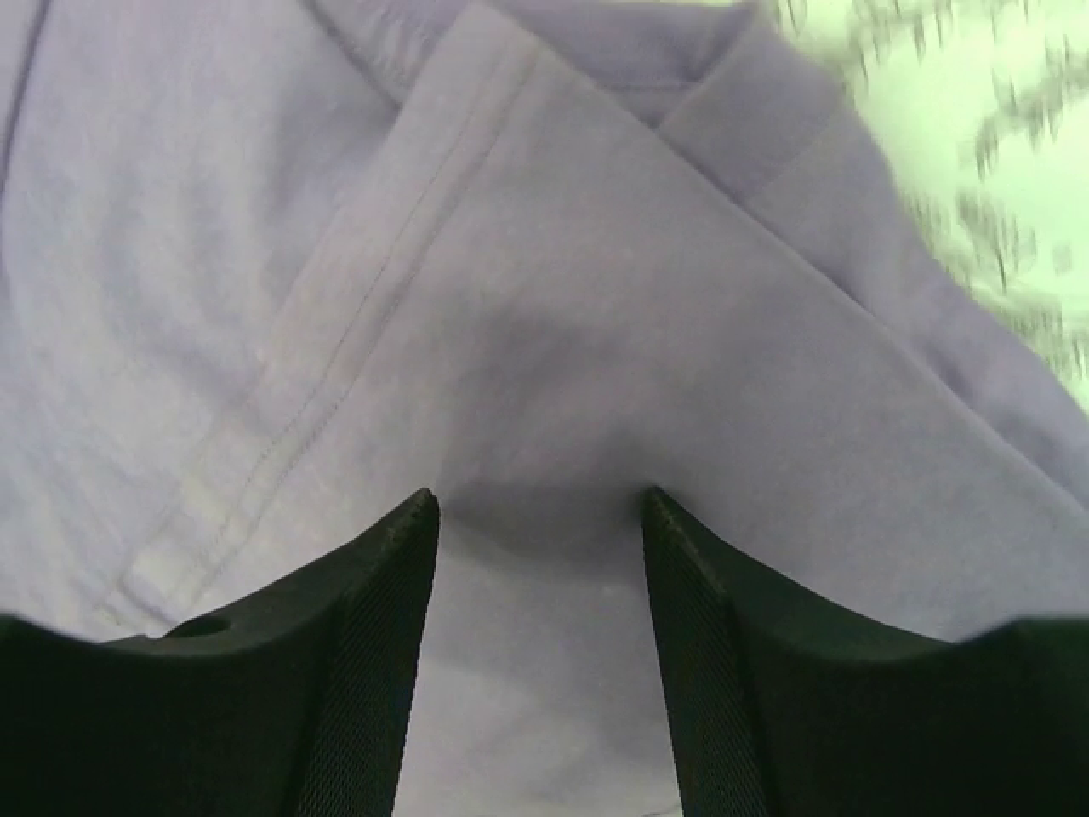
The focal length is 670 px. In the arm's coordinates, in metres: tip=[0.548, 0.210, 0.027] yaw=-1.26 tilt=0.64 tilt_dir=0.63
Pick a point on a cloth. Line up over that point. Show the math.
Cloth: pixel (371, 254)
Going straight down, the gripper lands at: (541, 497)
Gap right in the picture: about -0.038 m
Gap up in the picture: about 0.053 m
Picture right, in the arm's axes = (cos(yaw), sin(yaw)) = (cos(-1.26), sin(-1.26)) = (0.306, -0.952)
Picture up, in the arm's axes = (-sin(yaw), cos(yaw)) = (0.952, 0.306)
Move = gap right * picture right + gap up * picture up = -0.038 * (0.306, -0.952) + 0.053 * (0.952, 0.306) = (0.039, 0.052) m
Target = tip + move = (0.548, 0.210) + (0.039, 0.052) = (0.587, 0.262) m
Distance to move = sqrt(0.039^2 + 0.052^2) = 0.065 m
Lined up to begin with (within 0.02 m)? 0.065 >= 0.02, so no
